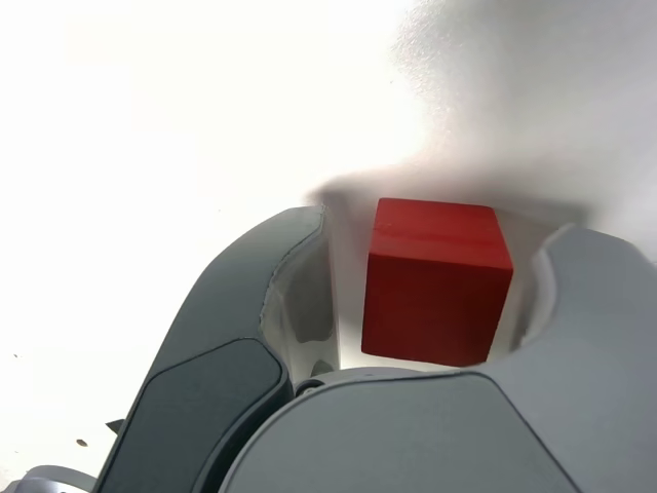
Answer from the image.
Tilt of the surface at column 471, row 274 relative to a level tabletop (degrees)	7
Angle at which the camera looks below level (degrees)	57
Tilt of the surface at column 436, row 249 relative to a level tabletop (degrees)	89
